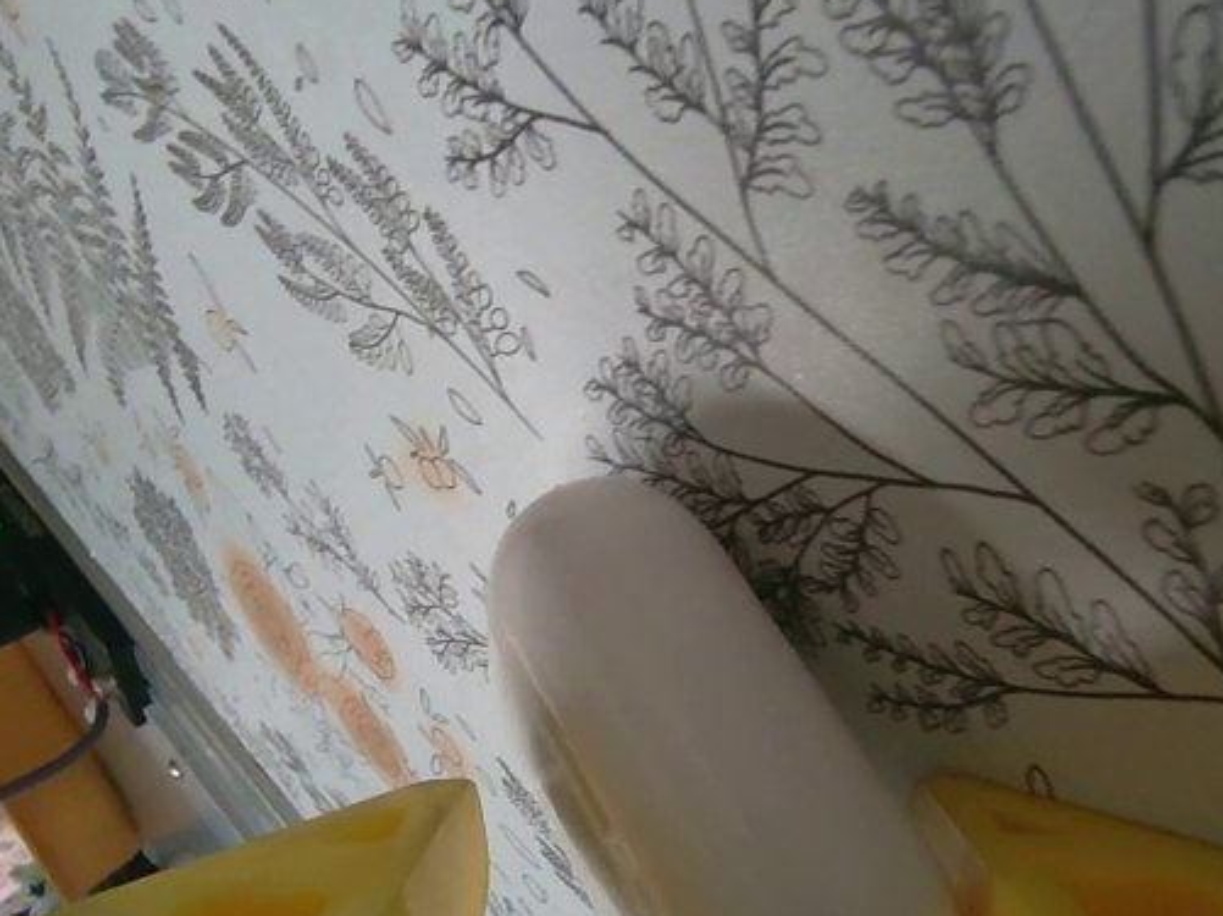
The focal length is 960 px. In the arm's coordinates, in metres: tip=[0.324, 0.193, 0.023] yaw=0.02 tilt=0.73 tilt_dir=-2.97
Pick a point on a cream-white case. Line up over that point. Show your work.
Cream-white case: pixel (709, 775)
Going straight down, the gripper lands at: (792, 731)
Error right in the image ≈ 0.008 m (measured parallel to the ground, though from here the point appears left of the landing spot)
Error up in the image ≈ 0.021 m (measured parallel to the ground, though from here the point appears below the landing spot)
Image right, in the arm's axes = (cos(yaw), sin(yaw)) = (cos(0.02), sin(0.02)) = (1.000, 0.020)
Image up, in the arm's axes = (-sin(yaw), cos(yaw)) = (-0.020, 1.000)
Move = error right * image right + error up * image up = 0.008 * (1.000, 0.020) + 0.021 * (-0.020, 1.000) = (0.008, 0.021) m
Goal = tip + move = (0.324, 0.193) + (0.008, 0.021) = (0.332, 0.214) m
Length of the move = sqrt(0.008^2 + 0.021^2) = 0.022 m
Lined up to begin with (within 0.02 m)? 0.022 >= 0.02, so no
